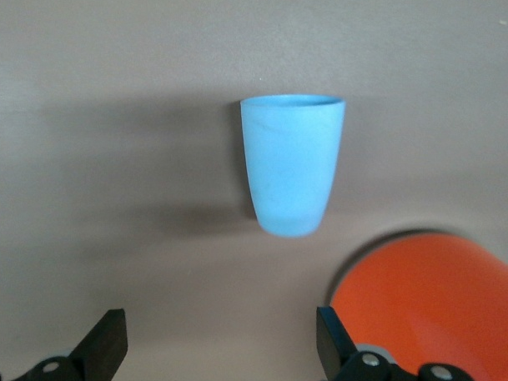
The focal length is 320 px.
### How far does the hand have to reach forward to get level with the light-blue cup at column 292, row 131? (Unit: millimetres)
roughly 62 millimetres

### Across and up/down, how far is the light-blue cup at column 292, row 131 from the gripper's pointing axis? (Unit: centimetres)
4.4 centimetres to the right, 9.6 centimetres up

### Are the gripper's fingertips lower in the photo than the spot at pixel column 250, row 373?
no

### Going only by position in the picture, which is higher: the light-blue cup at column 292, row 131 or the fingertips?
the light-blue cup at column 292, row 131

